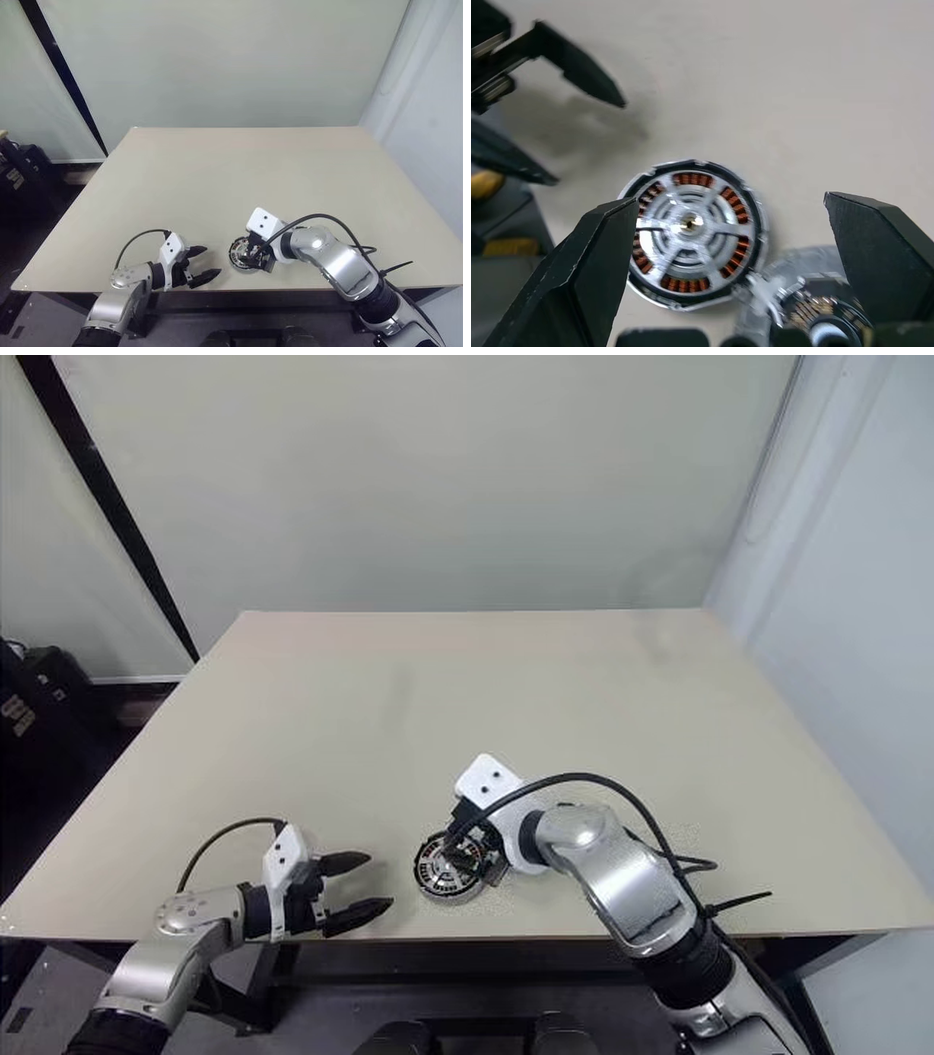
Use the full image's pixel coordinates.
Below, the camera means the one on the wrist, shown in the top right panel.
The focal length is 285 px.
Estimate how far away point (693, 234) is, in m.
0.177
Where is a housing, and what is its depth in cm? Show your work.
Position in the image: (692, 235)
Edges: (687, 161), (704, 305)
Apparent span = √((704 − 687)² + (305 − 161)²) = 145 px
Physical span ≈ 9.3 cm
Depth = focal length × physical span / apparent span = 285 × 9.3 / 145 = 18.3 cm
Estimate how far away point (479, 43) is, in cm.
15.0
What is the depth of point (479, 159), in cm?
14.7
